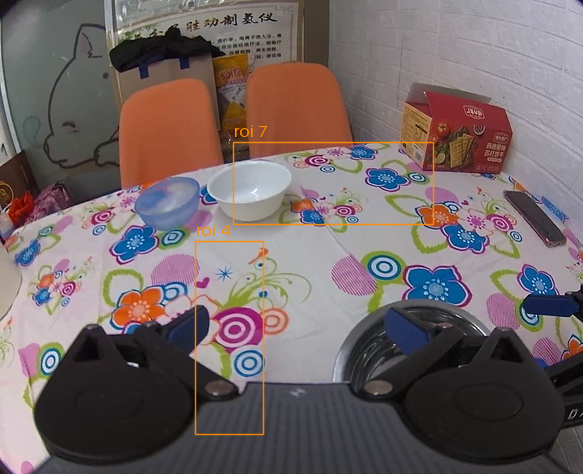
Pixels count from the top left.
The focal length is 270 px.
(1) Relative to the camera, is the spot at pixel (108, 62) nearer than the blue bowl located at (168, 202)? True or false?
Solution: False
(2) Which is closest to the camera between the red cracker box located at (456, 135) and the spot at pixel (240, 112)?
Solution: red cracker box located at (456, 135)
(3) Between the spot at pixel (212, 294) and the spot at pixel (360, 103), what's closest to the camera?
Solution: spot at pixel (212, 294)
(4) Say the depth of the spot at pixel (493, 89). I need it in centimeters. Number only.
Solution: 43.9
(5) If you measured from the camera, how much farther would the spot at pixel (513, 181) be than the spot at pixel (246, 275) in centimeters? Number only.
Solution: 16.3
